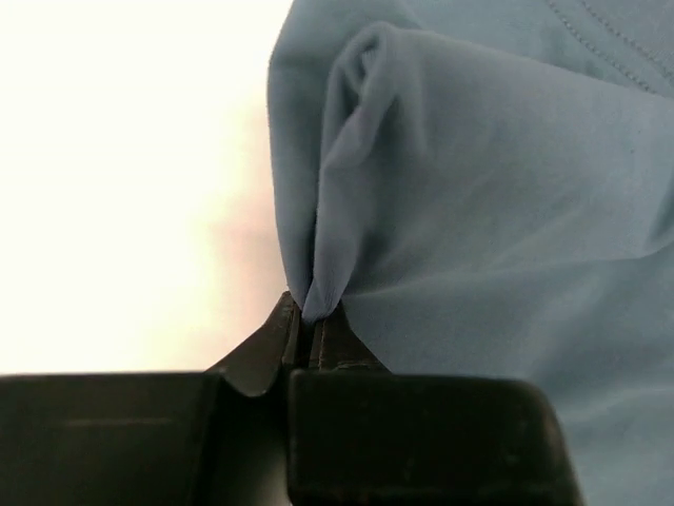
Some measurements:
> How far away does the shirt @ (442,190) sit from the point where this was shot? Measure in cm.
The shirt @ (442,190) sits about 15.4 cm away.
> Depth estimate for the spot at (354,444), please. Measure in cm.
That's 3.1 cm.
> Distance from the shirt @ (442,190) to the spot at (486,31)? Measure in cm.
Approximately 5.7 cm.
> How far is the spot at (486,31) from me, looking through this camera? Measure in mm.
It's about 145 mm away.
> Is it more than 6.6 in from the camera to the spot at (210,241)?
yes
